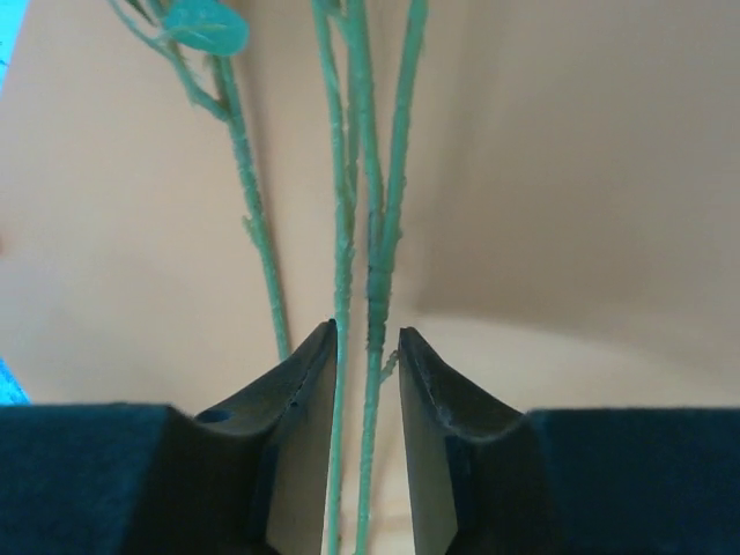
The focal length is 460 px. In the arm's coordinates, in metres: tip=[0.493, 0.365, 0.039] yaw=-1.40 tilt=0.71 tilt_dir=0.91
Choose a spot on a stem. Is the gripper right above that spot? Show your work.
Stem: at (256, 224)
Spot straight below the gripper: (385, 319)
Offset right in the image: about -0.057 m
Offset up in the image: about 0.026 m
Image right, in the arm's axes = (cos(yaw), sin(yaw)) = (cos(-1.40), sin(-1.40)) = (0.170, -0.985)
Image up, in the arm's axes = (-sin(yaw), cos(yaw)) = (0.985, 0.170)
Move = offset right * image right + offset up * image up = -0.057 * (0.170, -0.985) + 0.026 * (0.985, 0.170) = (0.016, 0.061) m
Target = tip + move = (0.493, 0.365) + (0.016, 0.061) = (0.509, 0.426) m
Length of the move = sqrt(0.016^2 + 0.061^2) = 0.063 m
Lined up (within 0.02 m)? 0.063 >= 0.02, so no
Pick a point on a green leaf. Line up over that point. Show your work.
Green leaf: at (206, 26)
Spot straight below the gripper: (385, 319)
Offset right in the image: about -0.046 m
Offset up in the image: about 0.091 m
Image right, in the arm's axes = (cos(yaw), sin(yaw)) = (cos(-1.40), sin(-1.40)) = (0.170, -0.985)
Image up, in the arm's axes = (-sin(yaw), cos(yaw)) = (0.985, 0.170)
Move = offset right * image right + offset up * image up = -0.046 * (0.170, -0.985) + 0.091 * (0.985, 0.170) = (0.082, 0.061) m
Target = tip + move = (0.493, 0.365) + (0.082, 0.061) = (0.575, 0.426) m
Length of the move = sqrt(0.082^2 + 0.061^2) = 0.102 m
Already lined up (within 0.02 m)? 0.102 >= 0.02, so no
